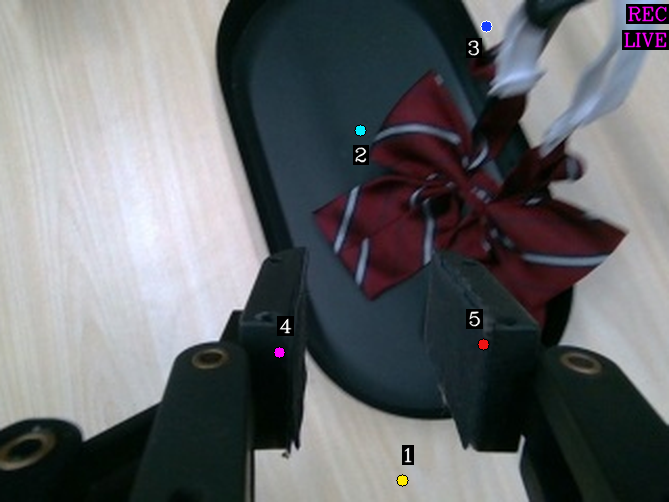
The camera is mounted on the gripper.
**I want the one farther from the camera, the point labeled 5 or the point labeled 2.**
Out of the point labeled 5 and the point labeled 2, the one further from the camera is the point labeled 2.

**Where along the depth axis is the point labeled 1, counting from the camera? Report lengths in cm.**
The depth of the point labeled 1 is 25.2 cm.

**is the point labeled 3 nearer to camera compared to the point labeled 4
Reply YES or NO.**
NO

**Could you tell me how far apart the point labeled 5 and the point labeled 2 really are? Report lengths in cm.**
Going straight from the point labeled 5 to the point labeled 2 covers 23.3 cm.

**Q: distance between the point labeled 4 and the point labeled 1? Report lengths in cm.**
The estimated distance from the point labeled 1 to the point labeled 4 is 21.6 cm.

